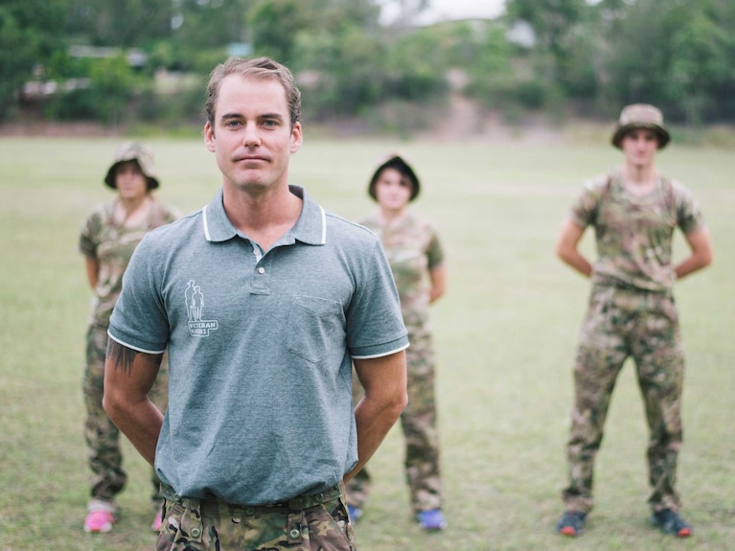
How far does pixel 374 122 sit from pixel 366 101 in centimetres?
475

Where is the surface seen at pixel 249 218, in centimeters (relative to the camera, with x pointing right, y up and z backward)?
(-35, 17, -248)

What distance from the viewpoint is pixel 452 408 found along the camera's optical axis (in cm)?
755

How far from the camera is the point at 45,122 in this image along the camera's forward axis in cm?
5963

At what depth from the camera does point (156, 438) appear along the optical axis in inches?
107

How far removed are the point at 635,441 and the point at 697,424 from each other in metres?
0.71

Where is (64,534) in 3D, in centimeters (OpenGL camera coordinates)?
(-175, -149, -485)

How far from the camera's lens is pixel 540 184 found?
28579mm

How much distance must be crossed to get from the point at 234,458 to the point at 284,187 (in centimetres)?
81

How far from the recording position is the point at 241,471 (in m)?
2.35

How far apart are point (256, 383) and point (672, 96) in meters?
63.1

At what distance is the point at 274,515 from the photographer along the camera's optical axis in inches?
94.8

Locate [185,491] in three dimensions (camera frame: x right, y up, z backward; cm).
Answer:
(-52, -61, -238)

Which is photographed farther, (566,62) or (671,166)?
(566,62)

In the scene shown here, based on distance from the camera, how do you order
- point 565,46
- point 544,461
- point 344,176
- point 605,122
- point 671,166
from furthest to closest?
1. point 565,46
2. point 605,122
3. point 671,166
4. point 344,176
5. point 544,461

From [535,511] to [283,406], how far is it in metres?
3.48

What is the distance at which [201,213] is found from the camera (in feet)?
8.25

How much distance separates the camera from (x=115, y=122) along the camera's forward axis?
201ft

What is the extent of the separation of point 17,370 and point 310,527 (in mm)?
6479

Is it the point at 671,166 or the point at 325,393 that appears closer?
the point at 325,393

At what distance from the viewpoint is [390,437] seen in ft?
22.6

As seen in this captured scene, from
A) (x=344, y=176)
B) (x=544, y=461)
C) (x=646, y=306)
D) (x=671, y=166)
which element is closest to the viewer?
(x=646, y=306)

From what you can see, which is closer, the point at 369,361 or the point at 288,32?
the point at 369,361
